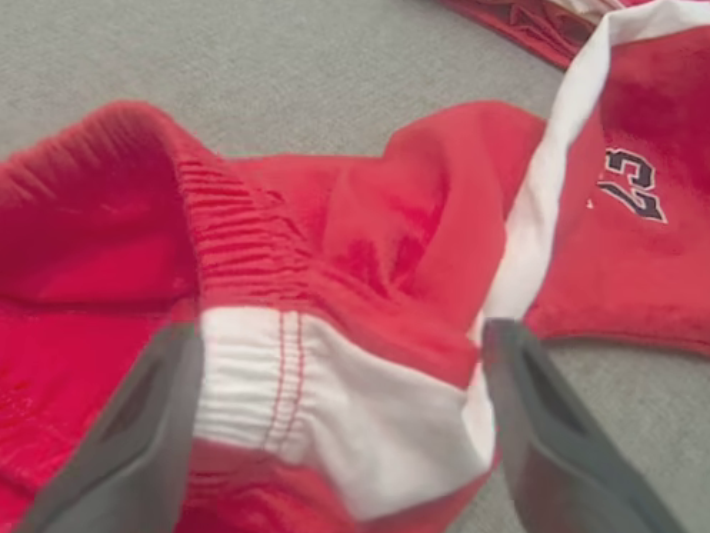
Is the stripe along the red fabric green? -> No, the stripe along the red fabric is white.
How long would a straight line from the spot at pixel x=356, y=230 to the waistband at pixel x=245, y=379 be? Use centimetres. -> about 5.5 cm
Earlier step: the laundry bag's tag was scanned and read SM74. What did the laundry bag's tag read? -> The laundry bag's tag read SM74.
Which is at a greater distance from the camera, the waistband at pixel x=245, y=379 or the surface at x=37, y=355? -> the surface at x=37, y=355
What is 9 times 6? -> 54
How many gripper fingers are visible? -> Two
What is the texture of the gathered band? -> It is ribbed, with many narrow elastic-like puckers.
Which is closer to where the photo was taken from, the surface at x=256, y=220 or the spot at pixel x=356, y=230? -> the surface at x=256, y=220
